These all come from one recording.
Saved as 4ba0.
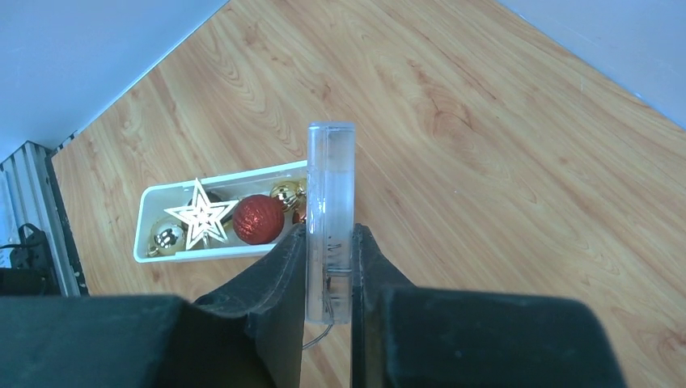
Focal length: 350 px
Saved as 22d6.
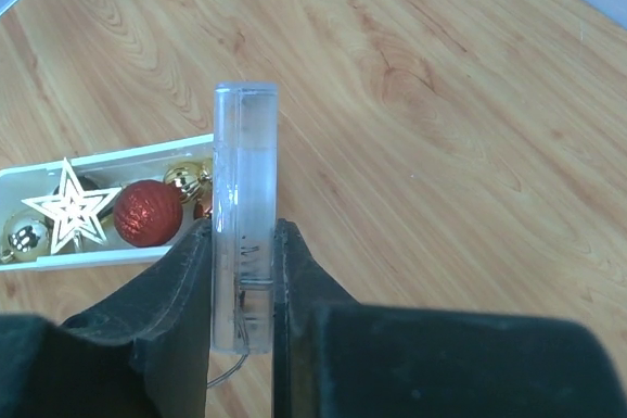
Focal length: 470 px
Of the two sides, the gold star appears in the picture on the left.
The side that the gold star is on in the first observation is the left.
